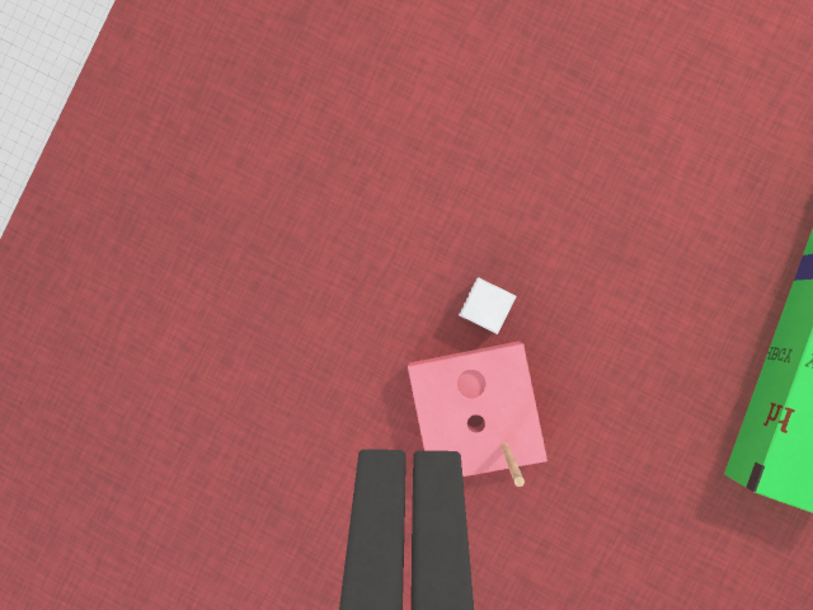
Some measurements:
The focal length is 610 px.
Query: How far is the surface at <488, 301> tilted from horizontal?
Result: 0 deg
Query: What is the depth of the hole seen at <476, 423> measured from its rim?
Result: 1.7 cm
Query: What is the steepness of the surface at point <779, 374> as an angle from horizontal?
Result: 90 deg
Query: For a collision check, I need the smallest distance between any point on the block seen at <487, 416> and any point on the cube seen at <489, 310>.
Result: 0.8 cm
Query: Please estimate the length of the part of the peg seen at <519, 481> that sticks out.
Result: 6.9 cm
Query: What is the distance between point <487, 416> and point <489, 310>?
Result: 5.9 cm
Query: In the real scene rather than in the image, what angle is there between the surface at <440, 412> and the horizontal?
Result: 0 deg
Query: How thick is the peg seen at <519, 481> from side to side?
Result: 0.4 cm
